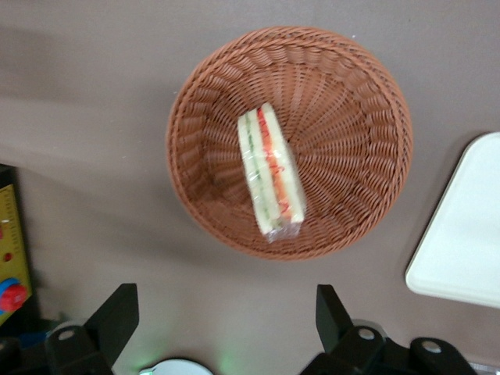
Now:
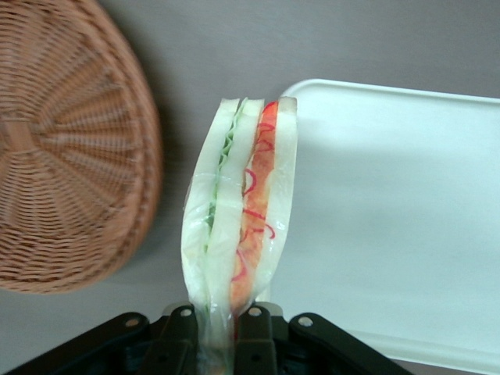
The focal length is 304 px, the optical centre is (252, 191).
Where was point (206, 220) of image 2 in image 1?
out of view
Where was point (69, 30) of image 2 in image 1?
[341, 87]
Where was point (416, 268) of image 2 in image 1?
out of view
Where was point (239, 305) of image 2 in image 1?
moved
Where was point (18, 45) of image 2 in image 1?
[296, 93]
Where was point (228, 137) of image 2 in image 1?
out of view
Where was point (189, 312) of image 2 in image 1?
on the gripper
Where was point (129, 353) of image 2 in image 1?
on the gripper
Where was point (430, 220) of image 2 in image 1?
out of view
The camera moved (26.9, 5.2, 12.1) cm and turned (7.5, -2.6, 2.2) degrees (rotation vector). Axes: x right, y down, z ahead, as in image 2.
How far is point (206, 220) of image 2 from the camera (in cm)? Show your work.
Same point in image 1: out of view, so can't triangulate
Depth ≈ 12.4 cm
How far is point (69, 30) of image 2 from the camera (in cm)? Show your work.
Same point in image 1: (341, 87)
Lens distortion: small
With the camera's turn undone = (341, 87) rotated by (-7.5, 2.6, -2.2) degrees = (349, 125)
Disparity in x = 349 - 69 = 280 px
Pixels from centre = 349 - 252 = 97 px
Depth = (focal length · move right - pixels from centre · move ahead) / disparity = (304 · 26.9 - 97 · 12.1) / 280 = (8177.6 - 1173.7) / 280 = 7003.9 / 280 = 25.0 cm
